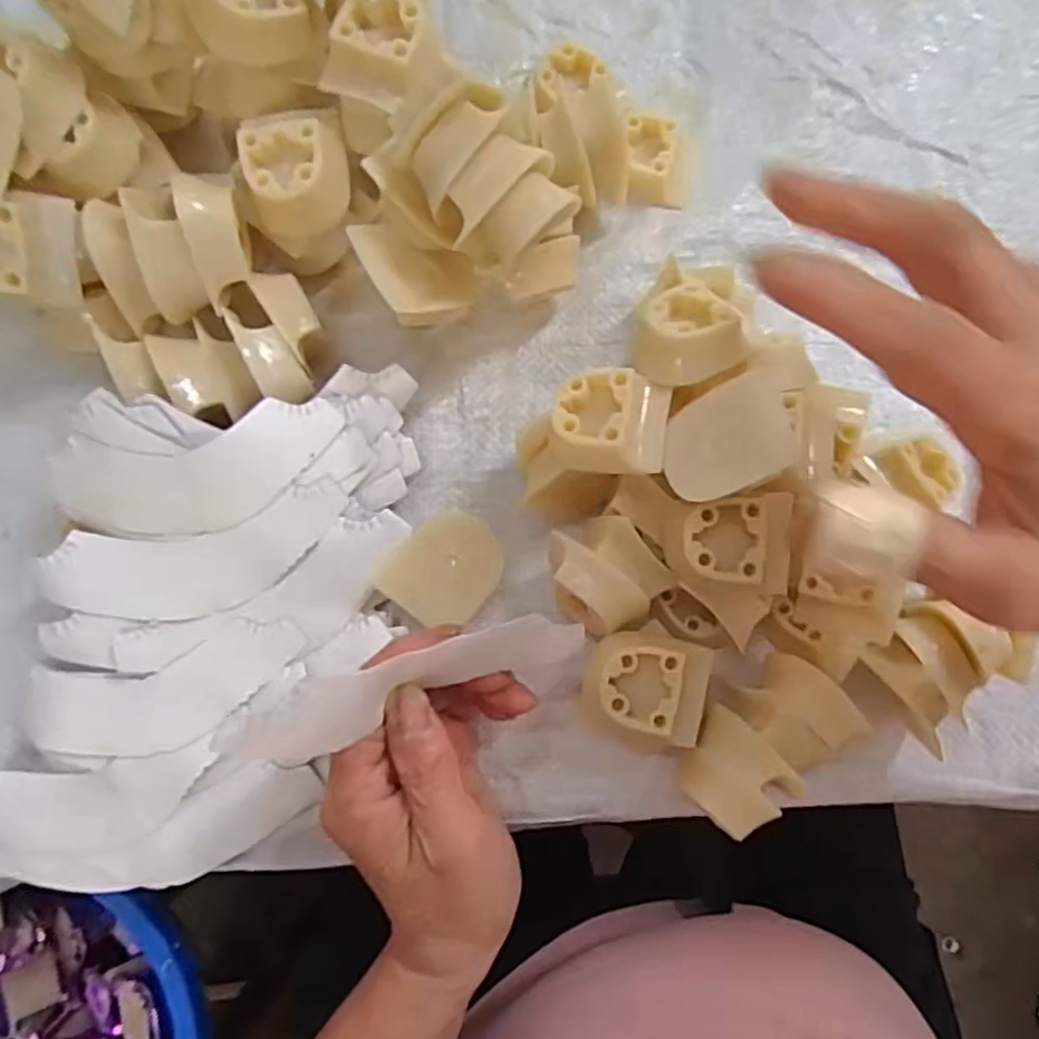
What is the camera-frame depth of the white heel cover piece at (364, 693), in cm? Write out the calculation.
Edges: (233, 756), (570, 625)
Physical size parallel to the image plane ~ 11.2 cm
Size in the image = sqrt((570 - 233)**2 + (756 - 625)**2) = 362 px
Focal length ~ 710 px
Distance from the camera = focal length * physical size / size in the image = 710 * 11.2 / 362 = 22.0 cm
